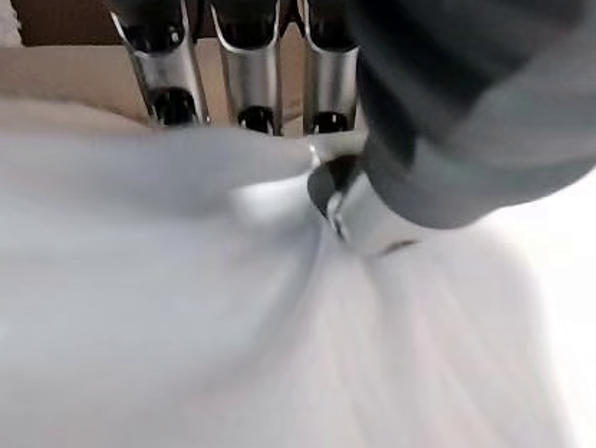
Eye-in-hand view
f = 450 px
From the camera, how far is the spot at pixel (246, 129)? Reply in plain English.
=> In camera coordinates, the spot at pixel (246, 129) has a depth of 13.4 cm.
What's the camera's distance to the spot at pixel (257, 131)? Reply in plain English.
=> Measured from the camera, the spot at pixel (257, 131) is 13.7 cm away.
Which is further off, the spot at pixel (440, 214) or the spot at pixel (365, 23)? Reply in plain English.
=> Between the spot at pixel (440, 214) and the spot at pixel (365, 23), the more distant from the lens is the spot at pixel (440, 214).
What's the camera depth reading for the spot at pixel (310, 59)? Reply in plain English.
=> The distance between the camera and the spot at pixel (310, 59) comes out to 12.4 cm.
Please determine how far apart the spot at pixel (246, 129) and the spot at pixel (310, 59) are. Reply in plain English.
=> The real-world distance between the spot at pixel (246, 129) and the spot at pixel (310, 59) is approximately 2.7 cm.
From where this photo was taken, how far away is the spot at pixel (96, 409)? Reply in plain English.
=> Relative to the camera, the spot at pixel (96, 409) sits at a depth of 12.1 cm.
